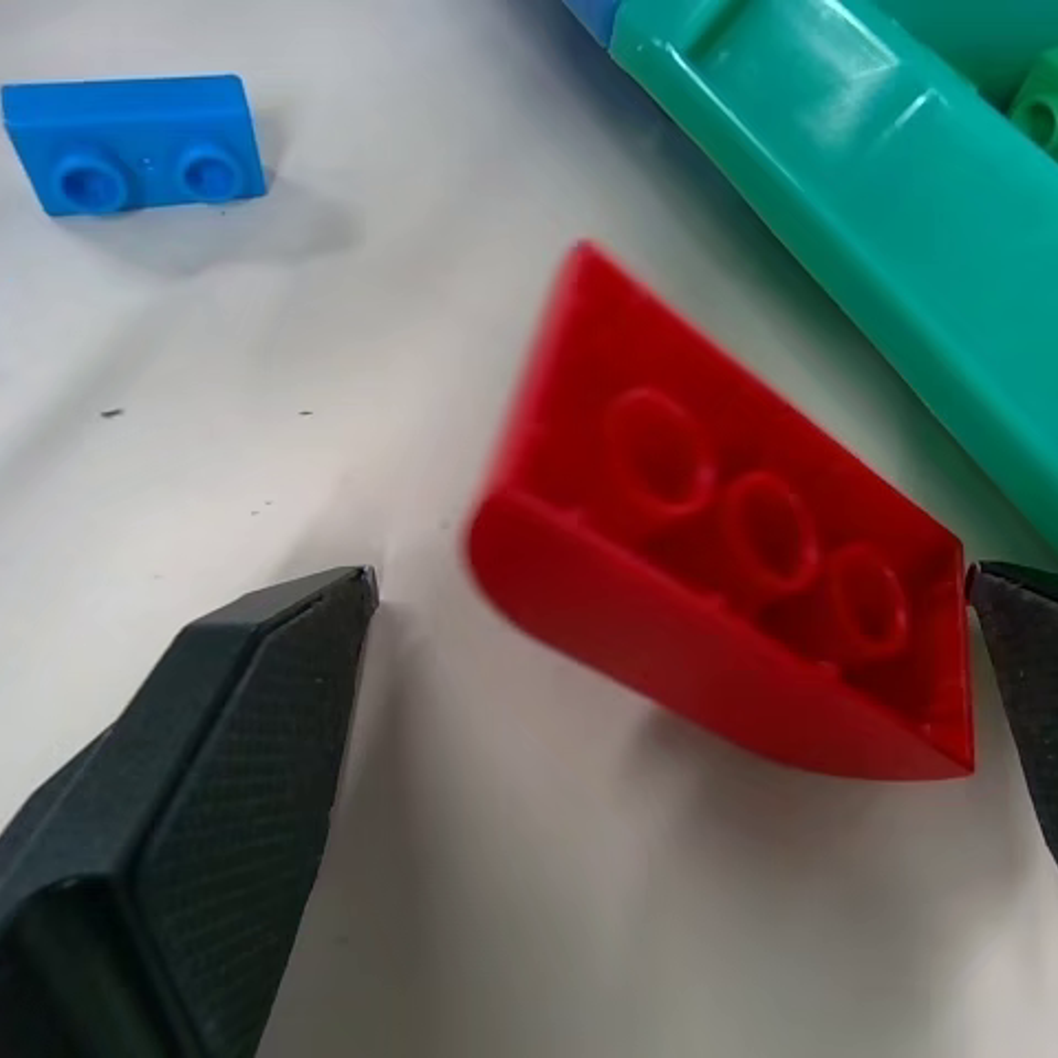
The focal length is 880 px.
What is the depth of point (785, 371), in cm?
12.9
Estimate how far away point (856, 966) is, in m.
0.090
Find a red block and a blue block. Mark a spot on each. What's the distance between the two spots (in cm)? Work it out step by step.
Red block: pixel (675, 530), depth ≈ 7.6 cm
Blue block: pixel (166, 142), depth ≈ 12.5 cm
Gap in the image plane ≈ 9.0 cm
Depth gap = 12.5 - 7.6 = 4.9 cm
Distance = √(gap in the image plane² + depth gap²) = √(9.0² + 4.9²) = 10.2 cm
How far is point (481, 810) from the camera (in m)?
0.092
